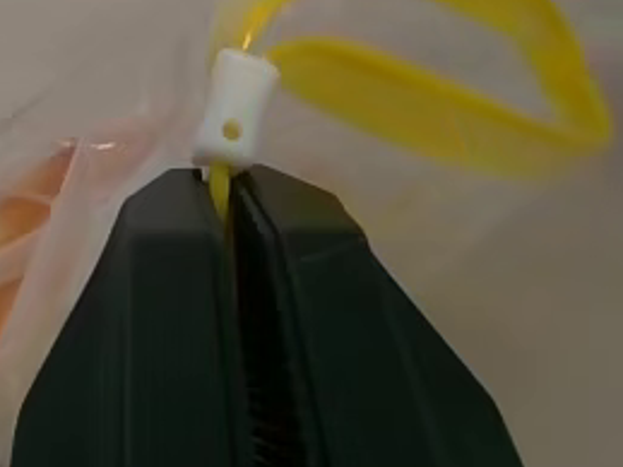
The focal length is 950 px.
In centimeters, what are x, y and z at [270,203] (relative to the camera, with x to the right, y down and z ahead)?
(-0.4, -0.3, 8.5)

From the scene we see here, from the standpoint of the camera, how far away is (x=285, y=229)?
0.261 ft

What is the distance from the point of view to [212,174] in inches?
3.76

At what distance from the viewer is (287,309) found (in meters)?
0.073

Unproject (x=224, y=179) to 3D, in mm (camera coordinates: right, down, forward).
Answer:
(-9, -5, 94)

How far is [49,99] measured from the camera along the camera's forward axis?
29.0cm

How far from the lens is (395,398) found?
0.224ft

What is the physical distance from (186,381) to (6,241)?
0.598 feet

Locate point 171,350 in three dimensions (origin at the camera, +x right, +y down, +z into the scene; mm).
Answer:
(-10, 8, 67)

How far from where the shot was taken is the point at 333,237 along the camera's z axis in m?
0.080

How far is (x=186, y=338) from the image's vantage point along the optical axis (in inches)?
2.70

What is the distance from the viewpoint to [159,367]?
6.6 centimetres

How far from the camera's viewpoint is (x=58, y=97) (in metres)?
0.291
